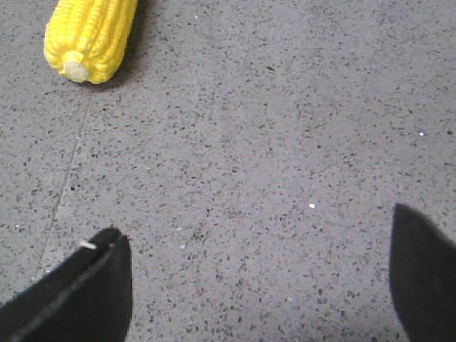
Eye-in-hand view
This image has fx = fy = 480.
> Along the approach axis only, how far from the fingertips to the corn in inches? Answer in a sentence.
Along where the gripper points, the separation between its tips and the corn is 8.3 inches.
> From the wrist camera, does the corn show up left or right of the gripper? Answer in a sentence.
Relative to the gripper, the corn is on the left.
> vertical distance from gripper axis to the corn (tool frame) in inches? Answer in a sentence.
In the end effector frame, the vertical misalignment between the approach axis and the corn is 0.9 inches up.
